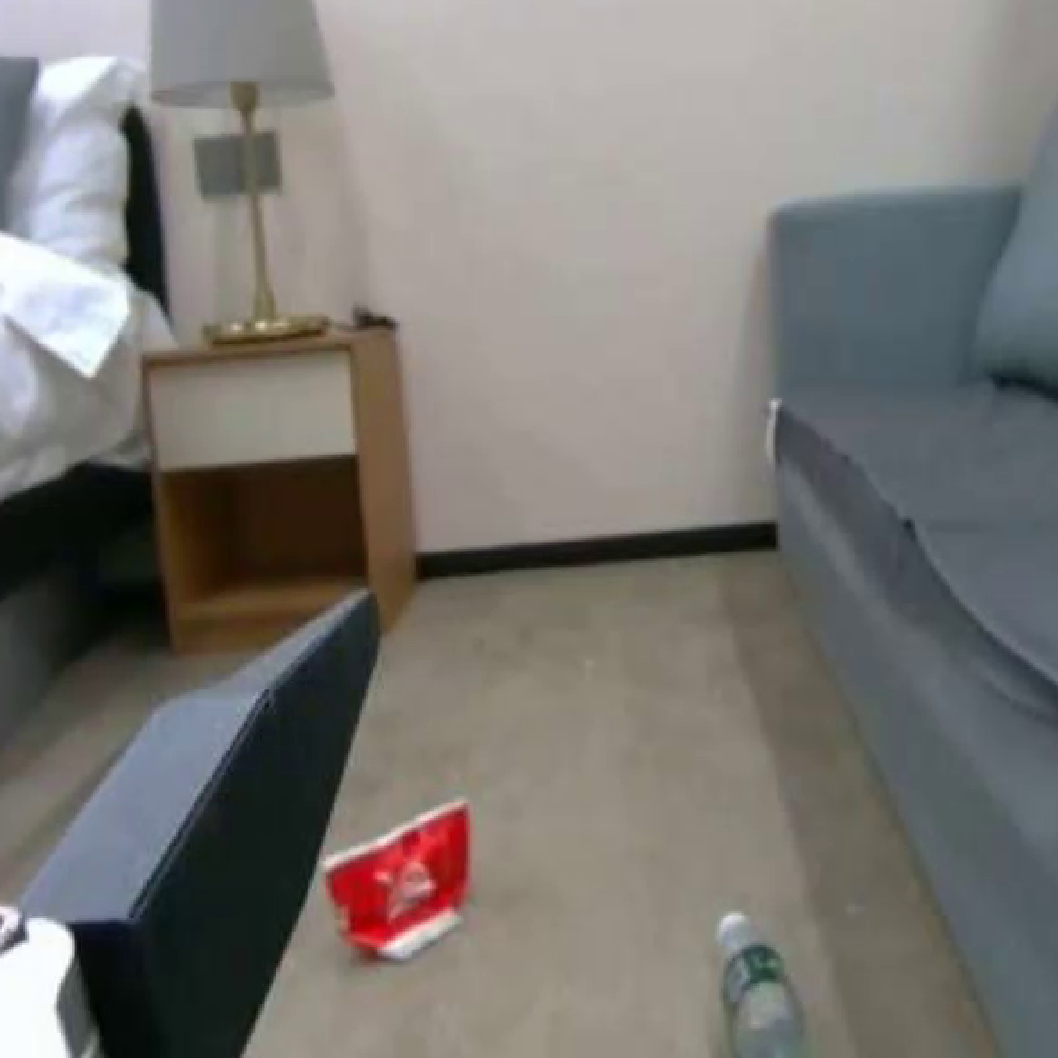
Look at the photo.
Input: So how long's the red carton at (400, 879)? Round it.
Output: The object referred to as the red carton at (400, 879) is roughly 14 centimetres long.
Input: What's the depth to the red carton at (400, 879)? Round it.
Output: From the viewpoint of this photo, the red carton at (400, 879) is 90 centimetres away.
